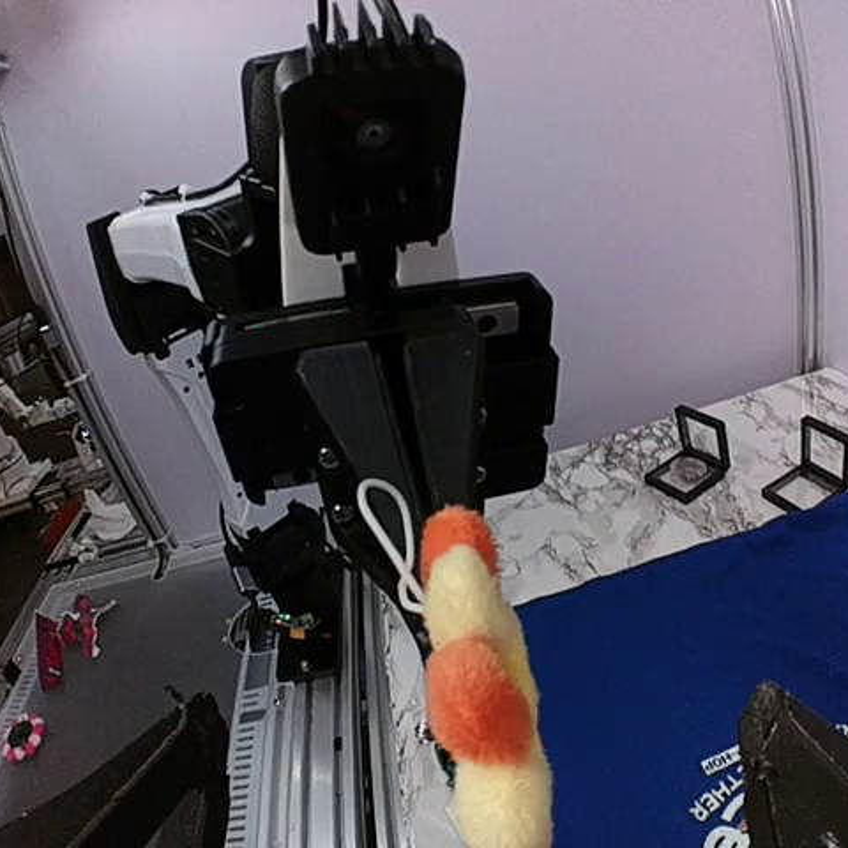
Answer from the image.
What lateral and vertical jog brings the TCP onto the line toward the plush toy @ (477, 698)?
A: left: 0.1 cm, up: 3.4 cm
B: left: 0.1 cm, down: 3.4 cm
A: left: 0.1 cm, up: 3.4 cm

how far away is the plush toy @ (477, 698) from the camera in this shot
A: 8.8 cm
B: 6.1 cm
B: 6.1 cm

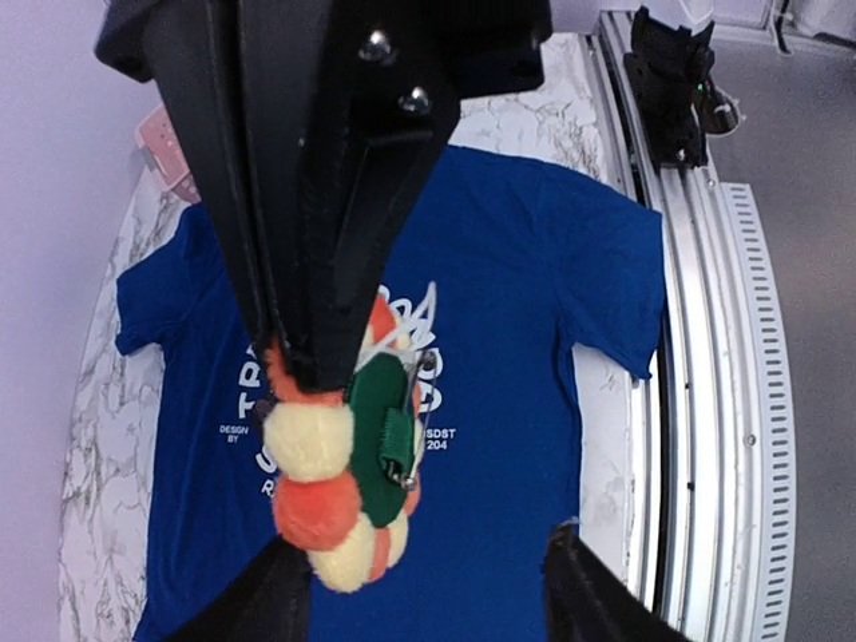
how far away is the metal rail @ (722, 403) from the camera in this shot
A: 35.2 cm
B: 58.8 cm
A: 35.2 cm

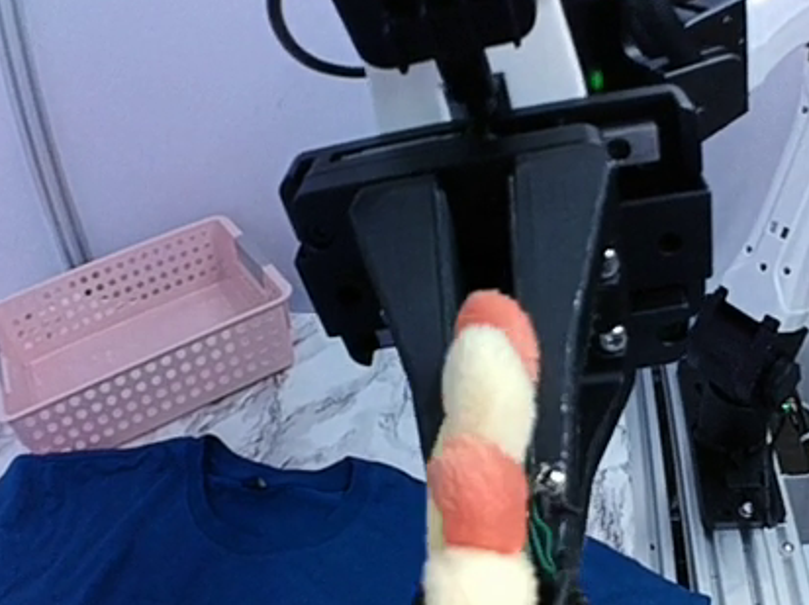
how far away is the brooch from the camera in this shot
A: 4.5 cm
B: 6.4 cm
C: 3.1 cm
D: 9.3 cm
B: 6.4 cm

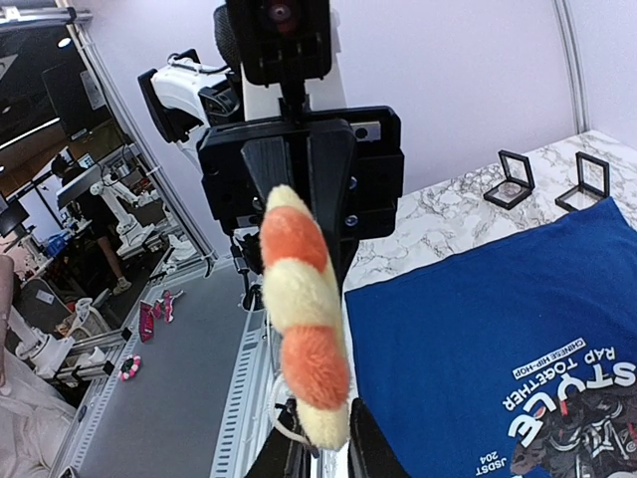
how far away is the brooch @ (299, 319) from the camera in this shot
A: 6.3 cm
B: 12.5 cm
A: 6.3 cm

